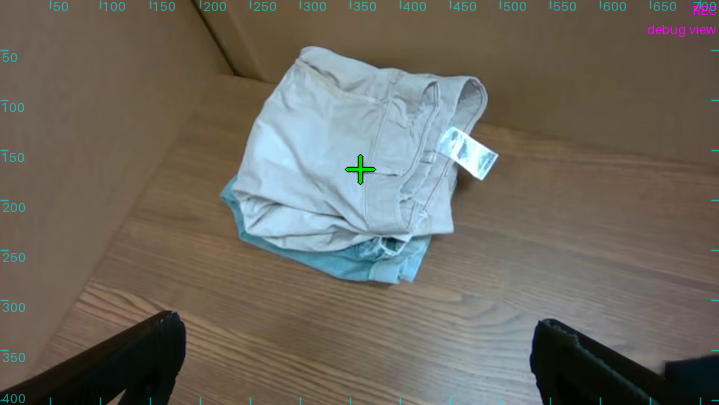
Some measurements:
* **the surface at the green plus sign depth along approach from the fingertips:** 32.1 centimeters.
